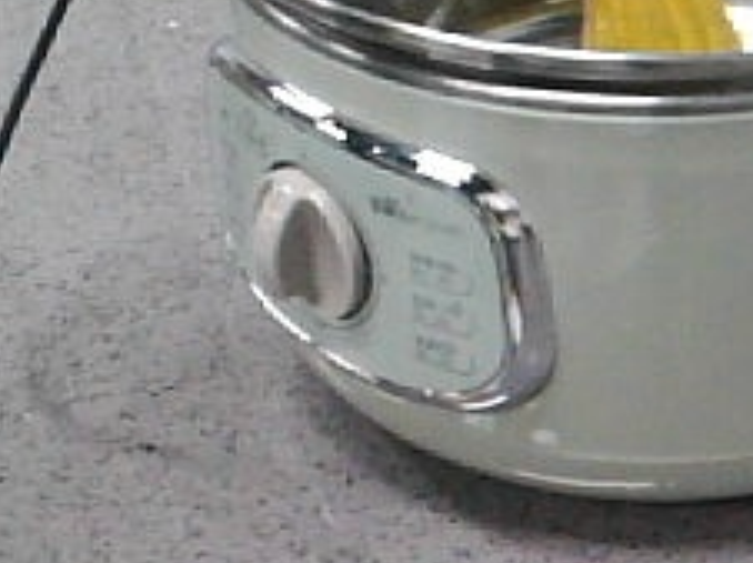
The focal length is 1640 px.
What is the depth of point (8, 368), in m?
0.51
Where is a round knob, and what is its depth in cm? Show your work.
Pixel: (304, 238)
Edges: (256, 225), (363, 261)
Size in the image = √((363 - 256)² + (261 - 225)²) = 113 px
Physical size ≈ 2.8 cm
Distance from the camera = focal length · physical size / size in the image = 1640 · 2.8 / 113 = 40.6 cm
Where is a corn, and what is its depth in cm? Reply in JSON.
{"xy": [651, 1], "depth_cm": 47.5}
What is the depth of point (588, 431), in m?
0.41
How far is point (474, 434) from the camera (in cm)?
42.0
